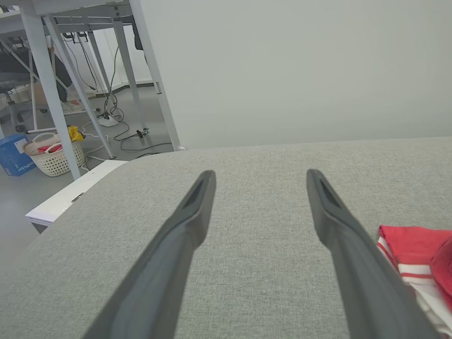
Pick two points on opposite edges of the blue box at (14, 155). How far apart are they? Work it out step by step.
True size ≈ 23.4 cm
Endpoints: (6, 137), (22, 174)
Apparent size = √((22 - 6)² + (174 - 137)²) = 40 px
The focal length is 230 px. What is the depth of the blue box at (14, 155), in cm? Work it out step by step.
Distance = focal length × true size / apparent size = 230 × 23.4 / 40 = 134.6 cm
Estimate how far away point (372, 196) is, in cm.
29.0
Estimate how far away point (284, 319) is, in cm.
18.7
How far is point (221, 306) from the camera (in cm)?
20.1
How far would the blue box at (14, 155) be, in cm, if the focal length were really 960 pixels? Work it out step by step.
Distance = focal length × true size / apparent size = 960 × 23.4 / 40 = 561.6 cm
